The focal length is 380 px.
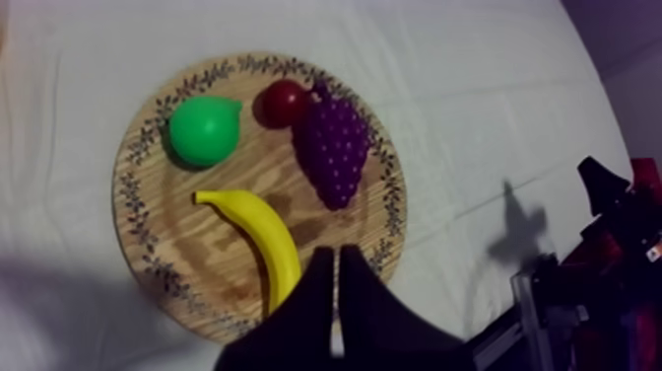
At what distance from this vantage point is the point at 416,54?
55.8 cm

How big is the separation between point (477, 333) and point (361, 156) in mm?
299

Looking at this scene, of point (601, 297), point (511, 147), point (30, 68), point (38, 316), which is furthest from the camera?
point (511, 147)

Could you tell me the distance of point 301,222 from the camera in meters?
0.412

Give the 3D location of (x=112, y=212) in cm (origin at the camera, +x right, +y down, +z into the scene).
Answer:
(-21.5, 2.4, 33.2)

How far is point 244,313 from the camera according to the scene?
360 mm

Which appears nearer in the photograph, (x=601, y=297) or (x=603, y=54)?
(x=601, y=297)

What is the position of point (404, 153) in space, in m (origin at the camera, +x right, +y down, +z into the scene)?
(0.097, -0.046, 0.496)

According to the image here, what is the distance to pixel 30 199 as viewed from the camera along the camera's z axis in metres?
0.295

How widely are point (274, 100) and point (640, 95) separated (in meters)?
1.384

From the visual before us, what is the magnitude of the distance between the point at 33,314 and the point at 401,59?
0.572m

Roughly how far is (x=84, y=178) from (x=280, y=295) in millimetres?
231

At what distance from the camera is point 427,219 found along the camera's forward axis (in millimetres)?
483

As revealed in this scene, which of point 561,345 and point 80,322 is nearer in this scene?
point 80,322

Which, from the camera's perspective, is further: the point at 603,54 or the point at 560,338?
the point at 603,54

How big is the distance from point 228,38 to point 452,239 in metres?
0.388

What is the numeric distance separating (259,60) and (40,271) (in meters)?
0.335

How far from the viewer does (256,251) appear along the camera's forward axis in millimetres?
387

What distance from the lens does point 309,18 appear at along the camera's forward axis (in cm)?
48.7

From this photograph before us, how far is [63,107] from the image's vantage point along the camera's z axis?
1.075 ft

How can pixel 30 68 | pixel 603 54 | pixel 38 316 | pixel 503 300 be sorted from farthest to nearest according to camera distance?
pixel 603 54 > pixel 503 300 > pixel 30 68 > pixel 38 316

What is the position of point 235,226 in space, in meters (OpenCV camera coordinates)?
(-0.097, 0.039, 0.384)

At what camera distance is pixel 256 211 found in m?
0.361
